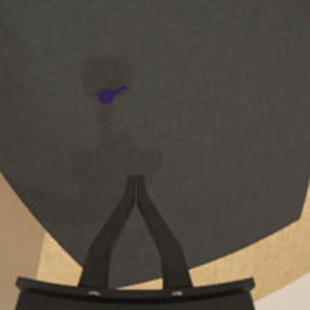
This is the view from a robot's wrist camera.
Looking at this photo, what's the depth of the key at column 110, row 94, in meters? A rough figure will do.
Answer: 0.30 meters.
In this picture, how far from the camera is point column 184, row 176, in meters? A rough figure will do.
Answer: I'd estimate 0.41 meters.
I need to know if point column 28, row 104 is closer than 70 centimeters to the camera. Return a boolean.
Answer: True
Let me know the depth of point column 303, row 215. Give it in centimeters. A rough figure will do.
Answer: Approximately 201 centimeters.
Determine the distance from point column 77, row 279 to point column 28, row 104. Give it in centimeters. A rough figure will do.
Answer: Best guess: 202 centimeters.
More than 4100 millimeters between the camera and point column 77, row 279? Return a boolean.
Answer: False
